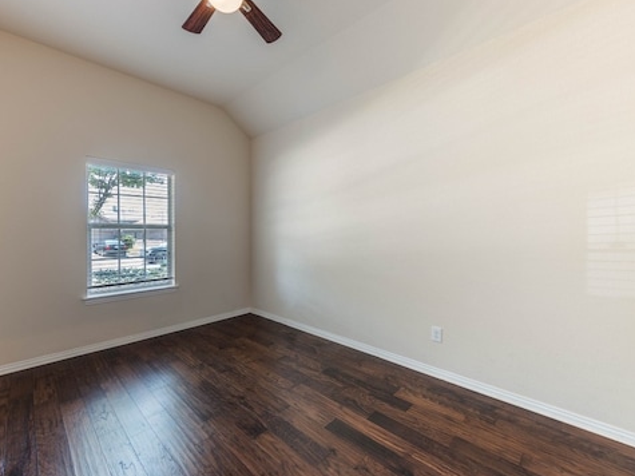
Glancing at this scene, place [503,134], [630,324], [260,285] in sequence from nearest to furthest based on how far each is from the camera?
[630,324]
[503,134]
[260,285]

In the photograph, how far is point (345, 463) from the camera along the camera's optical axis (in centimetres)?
160

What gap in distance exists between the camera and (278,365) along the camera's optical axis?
2.69 metres

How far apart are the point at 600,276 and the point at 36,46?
4714mm

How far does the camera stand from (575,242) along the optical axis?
6.61ft

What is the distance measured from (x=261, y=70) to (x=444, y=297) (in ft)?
9.33

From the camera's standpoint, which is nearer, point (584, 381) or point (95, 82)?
point (584, 381)

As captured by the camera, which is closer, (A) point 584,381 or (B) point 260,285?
(A) point 584,381

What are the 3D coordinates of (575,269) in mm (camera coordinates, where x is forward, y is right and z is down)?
(2015, 1627, 200)

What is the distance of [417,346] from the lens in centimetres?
270

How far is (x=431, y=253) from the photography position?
103 inches

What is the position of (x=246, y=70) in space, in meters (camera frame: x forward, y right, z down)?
(3.09, -0.77, -1.77)

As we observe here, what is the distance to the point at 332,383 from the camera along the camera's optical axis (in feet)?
7.95

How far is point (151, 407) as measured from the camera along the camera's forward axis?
6.61 feet

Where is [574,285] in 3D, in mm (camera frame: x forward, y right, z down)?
(2025, 1626, 304)

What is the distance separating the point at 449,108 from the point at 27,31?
360cm

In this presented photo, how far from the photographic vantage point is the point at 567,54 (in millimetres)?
2003

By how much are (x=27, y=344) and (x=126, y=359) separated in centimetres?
82

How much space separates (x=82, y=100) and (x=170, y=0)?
4.65 feet

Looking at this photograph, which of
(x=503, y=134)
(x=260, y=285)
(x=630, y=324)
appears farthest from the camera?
(x=260, y=285)

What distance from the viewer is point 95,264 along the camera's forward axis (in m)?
2.96

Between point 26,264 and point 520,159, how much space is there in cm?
410

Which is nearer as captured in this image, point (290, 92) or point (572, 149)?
point (572, 149)
